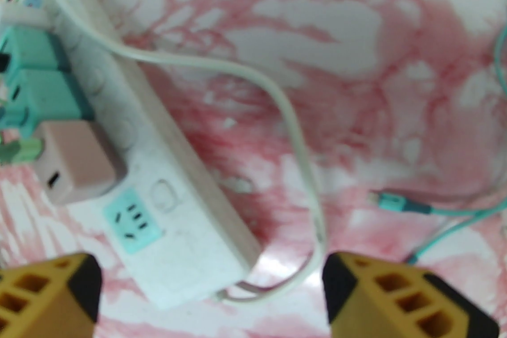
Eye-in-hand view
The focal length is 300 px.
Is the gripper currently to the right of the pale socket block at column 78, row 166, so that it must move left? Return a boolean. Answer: True
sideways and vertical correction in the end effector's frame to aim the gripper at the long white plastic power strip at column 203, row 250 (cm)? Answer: Left: 1 cm, down: 4 cm.
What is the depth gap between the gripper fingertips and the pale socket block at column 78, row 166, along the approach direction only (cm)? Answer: 5 cm.
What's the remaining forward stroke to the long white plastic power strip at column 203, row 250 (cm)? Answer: 4 cm.
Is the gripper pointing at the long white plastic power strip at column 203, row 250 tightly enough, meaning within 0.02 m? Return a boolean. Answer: False
